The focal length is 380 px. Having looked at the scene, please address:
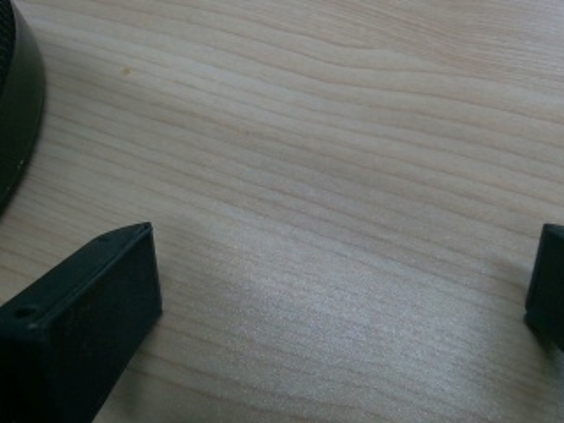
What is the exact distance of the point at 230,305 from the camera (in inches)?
4.07

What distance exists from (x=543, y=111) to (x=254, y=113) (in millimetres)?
99

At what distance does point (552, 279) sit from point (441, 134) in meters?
0.062

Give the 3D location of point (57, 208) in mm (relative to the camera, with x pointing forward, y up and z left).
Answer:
(119, 1, 67)

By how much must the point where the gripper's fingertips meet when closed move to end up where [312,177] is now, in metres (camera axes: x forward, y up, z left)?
(0.007, 0.017, 0.007)

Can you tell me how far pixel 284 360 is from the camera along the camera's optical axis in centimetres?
9.7

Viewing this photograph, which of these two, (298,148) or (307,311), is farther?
(298,148)

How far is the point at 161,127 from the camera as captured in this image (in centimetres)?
12.9

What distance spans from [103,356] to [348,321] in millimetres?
58

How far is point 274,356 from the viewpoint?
0.097 meters

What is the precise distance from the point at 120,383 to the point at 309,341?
4.6 centimetres

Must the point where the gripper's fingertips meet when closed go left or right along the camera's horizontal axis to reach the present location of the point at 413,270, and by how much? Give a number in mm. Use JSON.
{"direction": "right", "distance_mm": 20}

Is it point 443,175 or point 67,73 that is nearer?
point 443,175

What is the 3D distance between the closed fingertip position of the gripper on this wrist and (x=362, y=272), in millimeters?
14

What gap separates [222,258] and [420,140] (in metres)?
0.073

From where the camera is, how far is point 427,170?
0.117m

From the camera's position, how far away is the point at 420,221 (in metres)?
0.110

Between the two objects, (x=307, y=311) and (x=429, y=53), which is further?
(x=429, y=53)

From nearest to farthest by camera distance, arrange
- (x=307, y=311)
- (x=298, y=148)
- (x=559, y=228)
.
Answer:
(x=559, y=228) < (x=307, y=311) < (x=298, y=148)

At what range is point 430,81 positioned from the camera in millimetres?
132

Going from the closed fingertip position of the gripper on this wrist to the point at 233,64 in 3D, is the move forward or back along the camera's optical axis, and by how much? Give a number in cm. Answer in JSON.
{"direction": "forward", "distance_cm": 2.8}

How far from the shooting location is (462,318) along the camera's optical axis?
0.098 meters

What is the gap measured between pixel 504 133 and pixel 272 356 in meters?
0.102

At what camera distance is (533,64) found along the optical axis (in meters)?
0.133

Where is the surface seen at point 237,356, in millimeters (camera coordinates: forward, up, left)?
(98, -37, 11)

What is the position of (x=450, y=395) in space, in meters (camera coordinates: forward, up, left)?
(0.091, -0.045, -0.041)

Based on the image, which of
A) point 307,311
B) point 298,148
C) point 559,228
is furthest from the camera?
point 298,148
